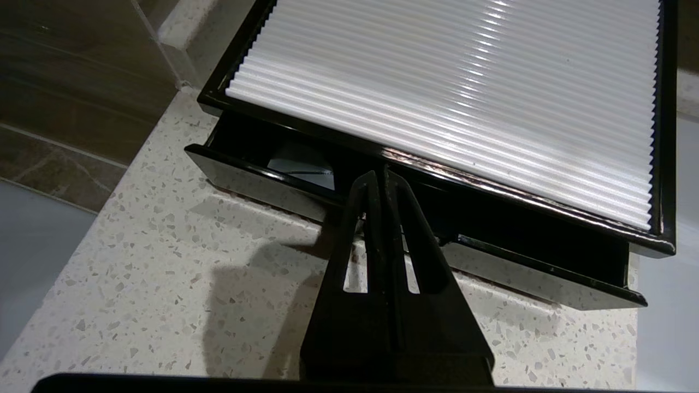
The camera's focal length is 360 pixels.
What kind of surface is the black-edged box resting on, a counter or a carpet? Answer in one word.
Counter
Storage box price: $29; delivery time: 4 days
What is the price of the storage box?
$29
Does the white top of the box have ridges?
Yes, it does.
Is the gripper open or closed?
The gripper looks closed, or very nearly so, with its fingertips close together.
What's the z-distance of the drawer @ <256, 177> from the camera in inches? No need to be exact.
approximately 6 inches
